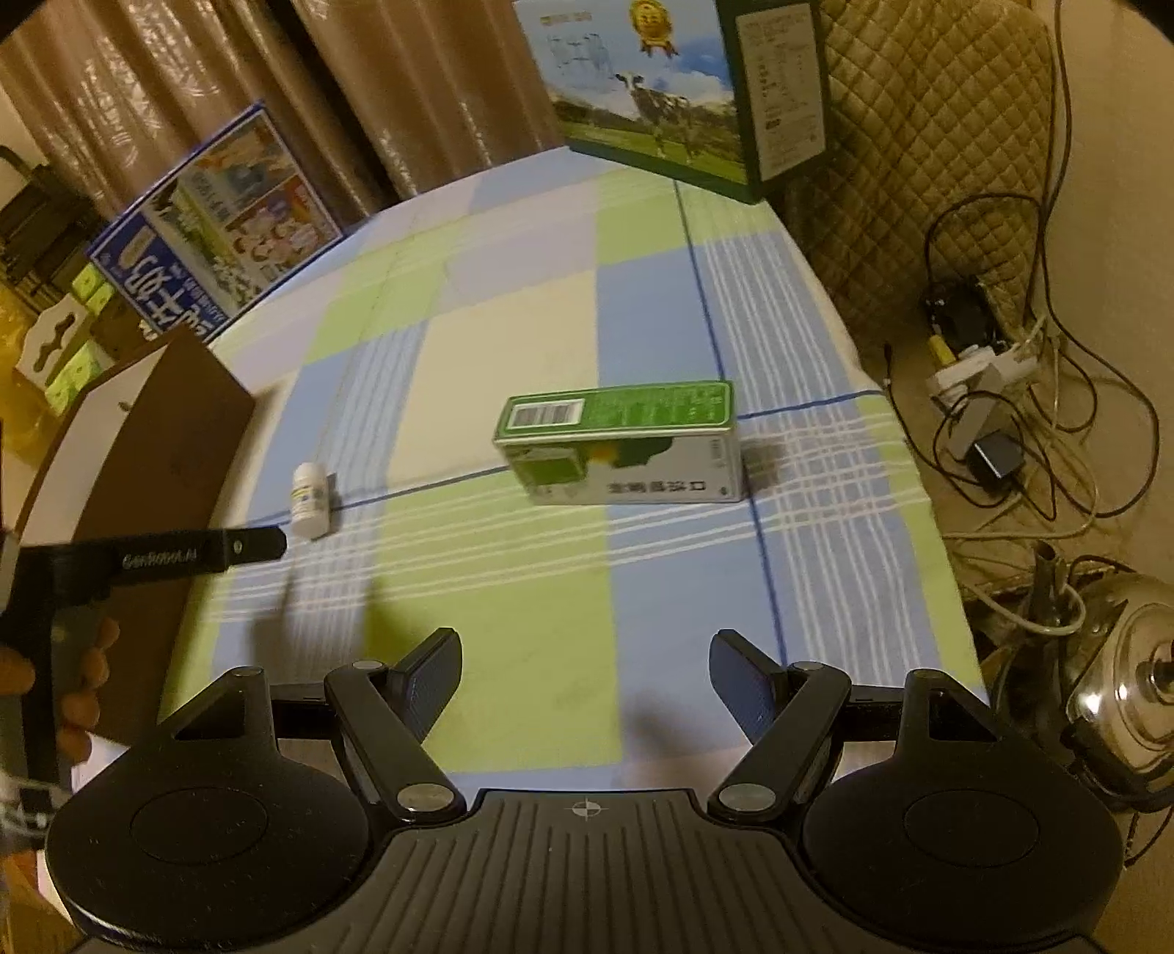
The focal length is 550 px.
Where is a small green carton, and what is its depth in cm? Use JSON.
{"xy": [642, 442], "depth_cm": 24.3}
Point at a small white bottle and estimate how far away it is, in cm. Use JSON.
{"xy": [312, 492], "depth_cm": 33.4}
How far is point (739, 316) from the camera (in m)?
0.331
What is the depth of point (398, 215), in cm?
57.4
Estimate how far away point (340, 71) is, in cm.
98.6
